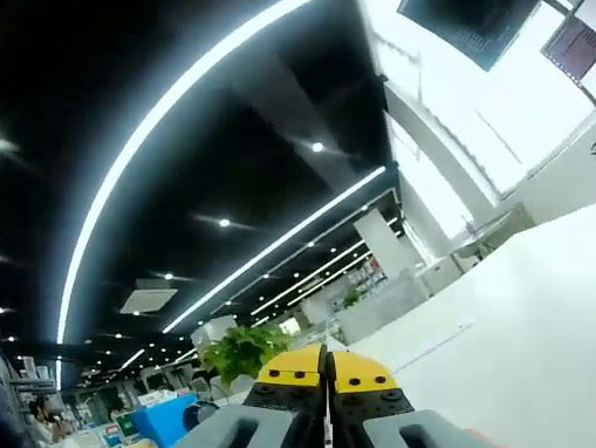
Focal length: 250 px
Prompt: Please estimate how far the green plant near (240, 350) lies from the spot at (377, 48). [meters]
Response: 2.56 m

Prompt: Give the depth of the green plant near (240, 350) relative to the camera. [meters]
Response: 0.82 m

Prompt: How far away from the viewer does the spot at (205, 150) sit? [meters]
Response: 2.40 m

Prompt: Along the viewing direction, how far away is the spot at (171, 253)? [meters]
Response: 3.42 m

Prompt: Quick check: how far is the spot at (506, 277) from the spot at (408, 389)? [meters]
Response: 0.38 m

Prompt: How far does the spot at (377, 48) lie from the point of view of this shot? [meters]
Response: 1.86 m

